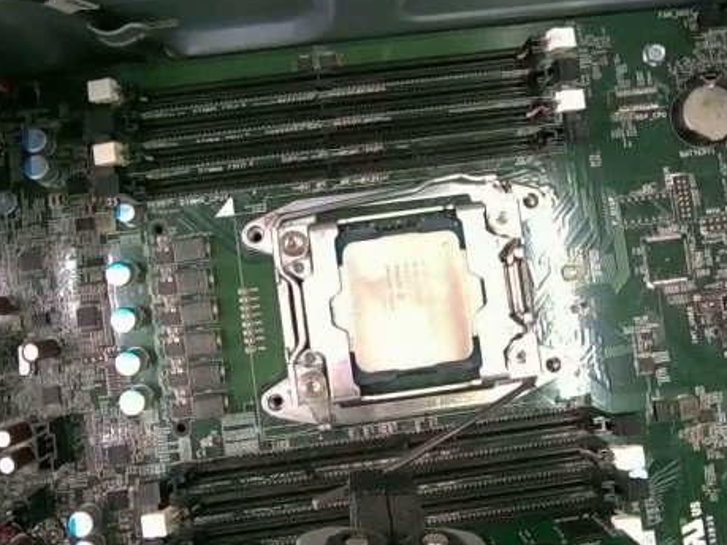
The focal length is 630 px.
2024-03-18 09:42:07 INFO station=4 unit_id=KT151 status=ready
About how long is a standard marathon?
About 42 kilometres

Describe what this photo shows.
It shows a computer motherboard from above, with a processor held in a metal socket frame near the middle. Banks of long dark memory slots run above and below it, and small electronic parts cover the rest of the board. Part of a dark gripper reaches in from the bottom edge.

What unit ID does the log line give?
The unit ID in the log line is KT151.

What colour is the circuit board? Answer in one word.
Green

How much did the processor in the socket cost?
The photo doesn't show what the processor cost, so I can't tell.

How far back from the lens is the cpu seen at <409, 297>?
about 20.5 cm

